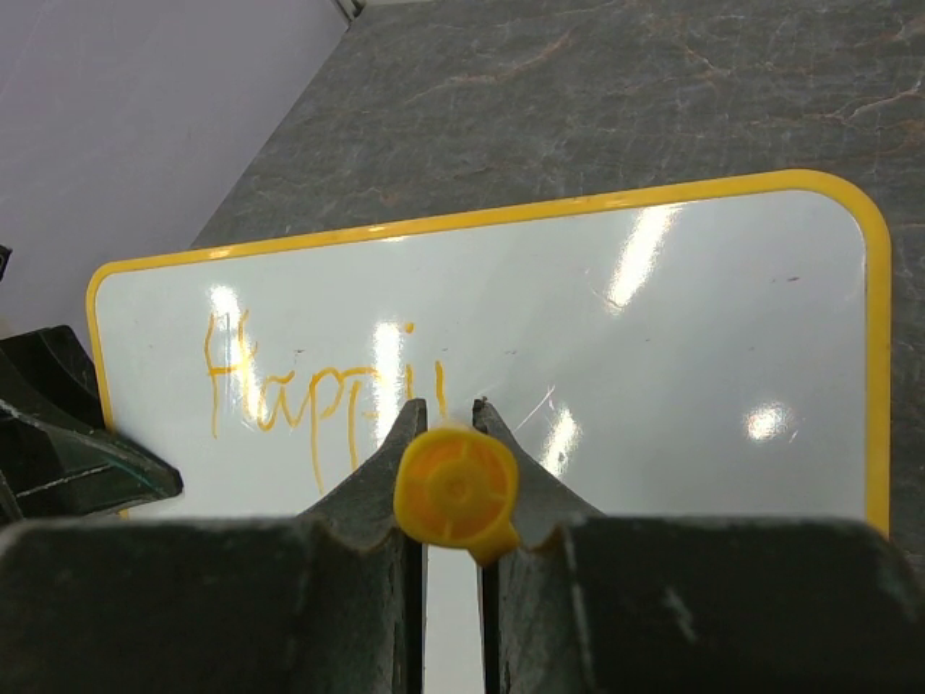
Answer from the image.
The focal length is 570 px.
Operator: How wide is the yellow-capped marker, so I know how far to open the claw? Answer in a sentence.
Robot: A gripper closing on the yellow-capped marker needs an opening of about 17 mm.
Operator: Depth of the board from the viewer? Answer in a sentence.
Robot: The range from the camera to the board is 180 mm.
